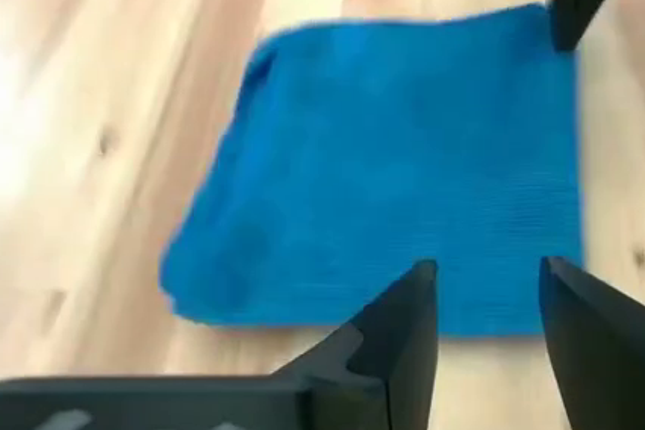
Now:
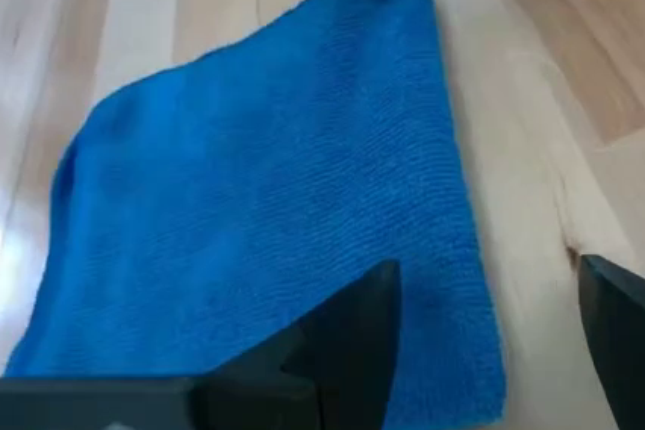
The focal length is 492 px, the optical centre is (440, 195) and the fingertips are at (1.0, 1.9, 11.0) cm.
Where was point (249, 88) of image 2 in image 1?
[425, 67]
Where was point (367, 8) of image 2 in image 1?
[524, 47]
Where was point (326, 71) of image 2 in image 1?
[489, 83]
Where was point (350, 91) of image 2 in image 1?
[507, 106]
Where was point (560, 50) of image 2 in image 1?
out of view
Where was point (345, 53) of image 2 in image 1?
[506, 76]
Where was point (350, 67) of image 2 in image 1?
[509, 88]
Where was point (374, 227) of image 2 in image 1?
[513, 201]
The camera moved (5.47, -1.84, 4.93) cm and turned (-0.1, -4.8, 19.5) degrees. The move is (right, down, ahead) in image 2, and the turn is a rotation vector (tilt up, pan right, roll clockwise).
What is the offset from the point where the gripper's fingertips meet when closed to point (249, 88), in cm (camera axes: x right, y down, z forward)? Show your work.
In image 1: (425, 67)
Lens distortion: small
With the camera's turn undone = (425, 67) rotated by (0.1, 4.8, -19.5) degrees = (423, 72)
Shift in x = 423 − 249 = 174 px
Pixels from centre = 423 − 440 = -17 px
Depth = (focal length × move right − pixels from centre × move ahead) ÷ shift = (492 × 5.47 − (-17) × 4.93) ÷ 174 = (2691.24 − (-83.81)) ÷ 174 = 2775.05 ÷ 174 = 15.9 cm
Right of the camera = (x − centre x) × depth ÷ focal length = (249 − 440) × 15.9 ÷ 492 = -6.2 cm
Down from the camera = (y − centre y) × depth ÷ focal length = (88 − 195) × 15.9 ÷ 492 = -3.5 cm
From the fingertips = (right, down, depth) − fingertips = (-6.2, -3.5, 15.9) − (1.0, 1.9, 11.0) = (-7.2, -5.4, 4.9) cm
Between the fingers? no
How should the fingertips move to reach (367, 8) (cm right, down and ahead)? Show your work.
In image 1: (524, 47)
Lens distortion: small
With the camera's turn undone = (524, 47) rotated by (0.1, 4.8, -19.5) degrees = (511, 17)
Shift in x = 511 − 367 = 144 px
Pixels from centre = 511 − 440 = 71 px
Depth = (focal length × move right − pixels from centre × move ahead) ÷ shift = (492 × 5.47 − 71 × 4.93) ÷ 144 = (2691.24 − 350.03) ÷ 144 = 2341.21 ÷ 144 = 16.3 cm
Right of the camera = (x − centre x) × depth ÷ focal length = (367 − 440) × 16.3 ÷ 492 = -2.4 cm
Down from the camera = (y − centre y) × depth ÷ focal length = (8 − 195) × 16.3 ÷ 492 = -6.2 cm
From the fingertips = (right, down, depth) − fingertips = (-2.4, -6.2, 16.3) − (1.0, 1.9, 11.0) = (-3.4, -8.1, 5.3) cm
Between the fingers? no
